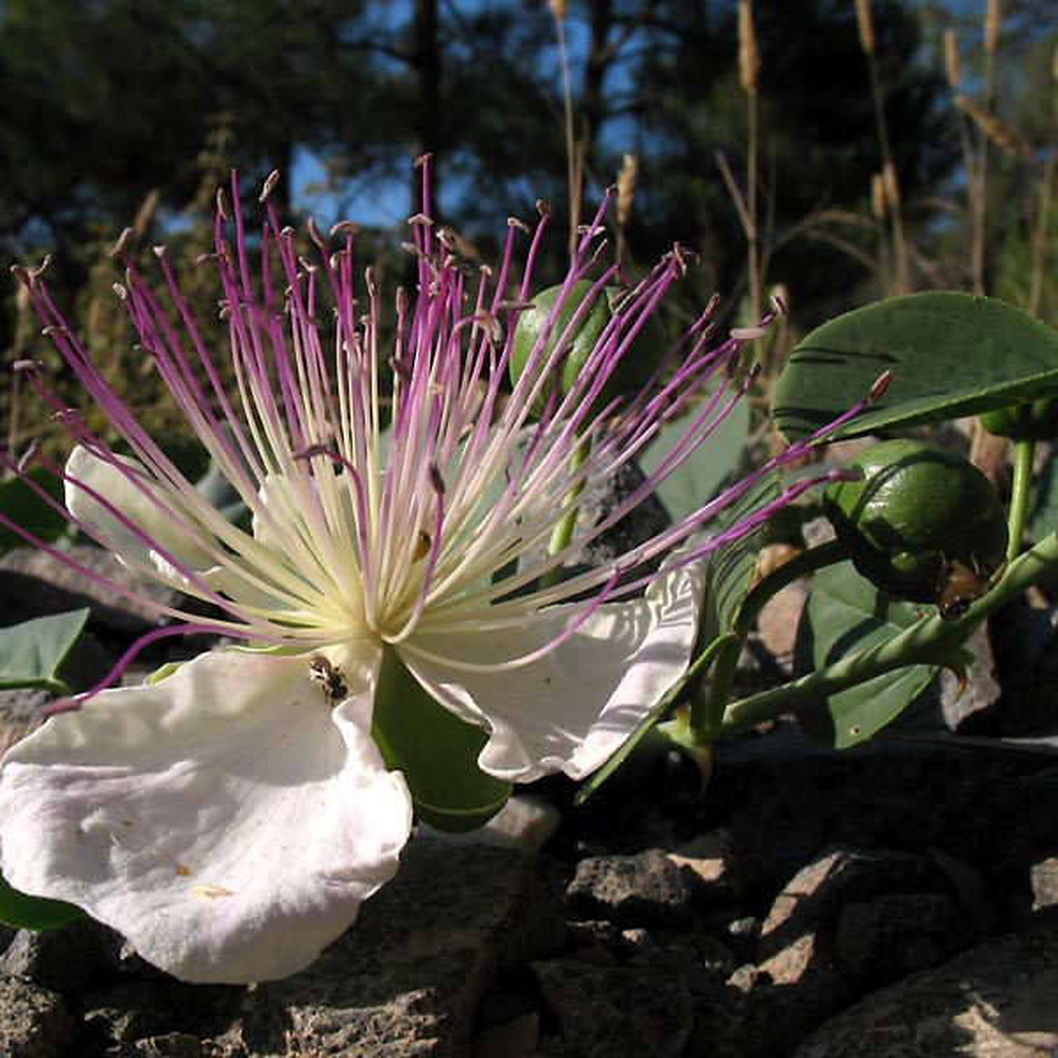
Estimate the camera's range to the white flower. A rough figure will do.
16 cm

Which one is more distant from the lens: the white petal at x=207, y=813 or pixel x=889, y=792?
pixel x=889, y=792

Find the distance between the leaf at x=713, y=614 and the camera. A rough figure will do.
16 cm

how far away is the green fruit at x=921, y=524 from the white petal at x=207, y=813
A rough figure will do.
6 cm

i need the depth for pixel x=826, y=392
A rough figure will do.
16 cm

Can you tell how far the green fruit at x=921, y=524 is from the camera? A rough figure will do.
15 cm

I'd like the distance from the camera to pixel x=372, y=526. A rough figure will do.
16 cm

